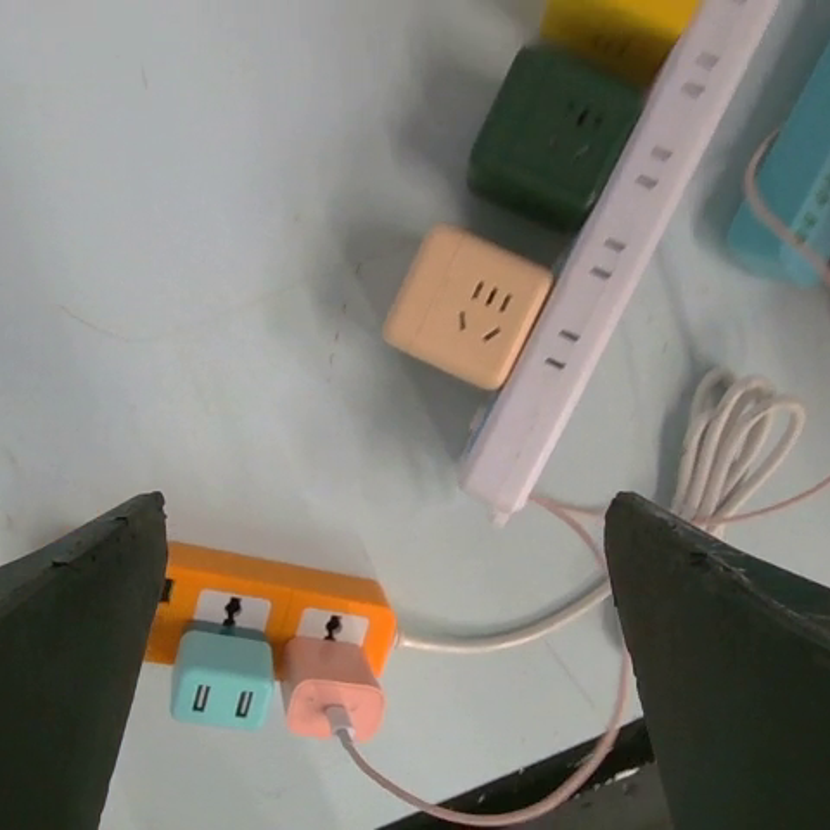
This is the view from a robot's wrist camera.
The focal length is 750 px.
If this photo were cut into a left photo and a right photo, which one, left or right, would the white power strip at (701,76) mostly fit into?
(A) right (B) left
(A)
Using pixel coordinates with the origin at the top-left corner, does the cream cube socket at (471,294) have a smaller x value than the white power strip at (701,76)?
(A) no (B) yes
(B)
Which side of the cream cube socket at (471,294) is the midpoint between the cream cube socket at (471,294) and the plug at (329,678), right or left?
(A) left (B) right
(A)
